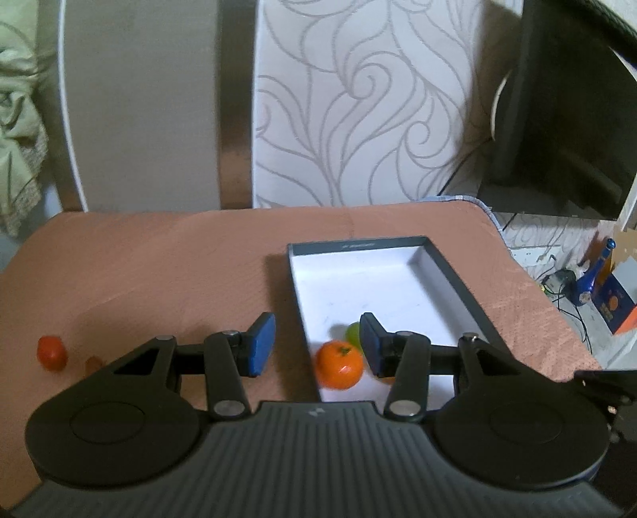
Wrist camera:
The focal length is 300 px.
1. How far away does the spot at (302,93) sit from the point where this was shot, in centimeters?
45.0 centimeters
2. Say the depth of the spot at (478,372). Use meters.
0.068 meters
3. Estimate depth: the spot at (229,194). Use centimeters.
47.2 centimeters
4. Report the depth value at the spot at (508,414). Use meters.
0.049 meters
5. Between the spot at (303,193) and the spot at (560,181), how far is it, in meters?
0.655 meters
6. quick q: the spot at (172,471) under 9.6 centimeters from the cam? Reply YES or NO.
YES
